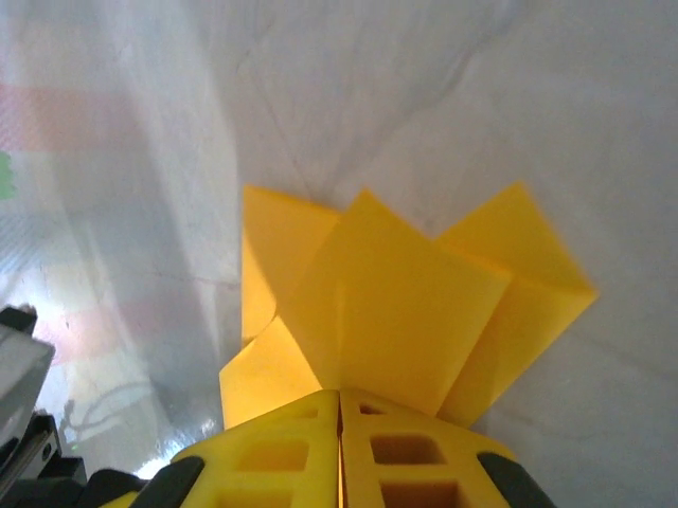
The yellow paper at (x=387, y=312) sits 75 mm from the camera.
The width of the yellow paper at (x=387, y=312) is 36 mm.
